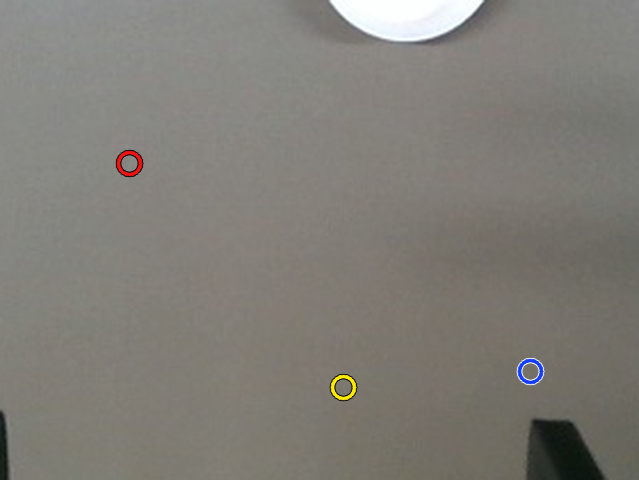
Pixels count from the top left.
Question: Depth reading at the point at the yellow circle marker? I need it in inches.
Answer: 26.8 inches

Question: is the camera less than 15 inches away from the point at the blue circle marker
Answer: no

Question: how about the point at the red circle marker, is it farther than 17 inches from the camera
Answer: yes

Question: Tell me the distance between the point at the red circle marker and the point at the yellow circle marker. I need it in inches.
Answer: 9.1 inches

